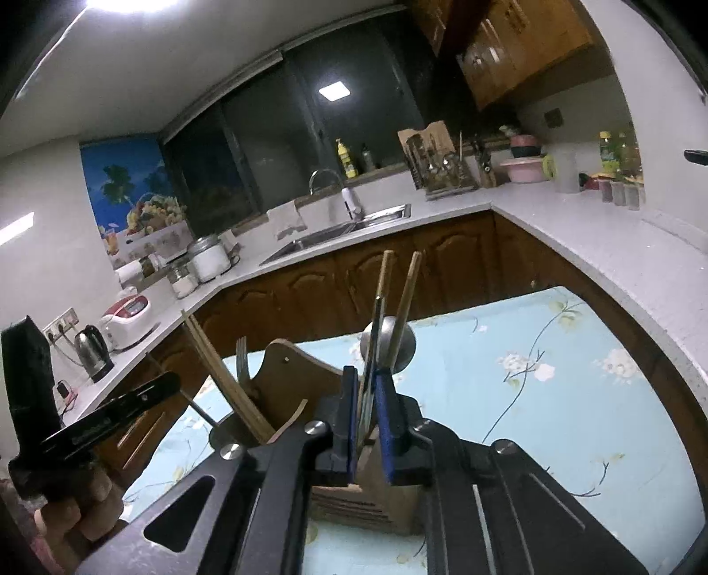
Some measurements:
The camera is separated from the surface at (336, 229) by 154.1 cm.
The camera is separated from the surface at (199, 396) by 50.6 cm.
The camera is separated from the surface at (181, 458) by 33.9 cm.
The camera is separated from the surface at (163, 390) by 16.2 cm.
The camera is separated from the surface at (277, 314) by 141.8 cm.
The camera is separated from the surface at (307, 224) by 172.6 cm.
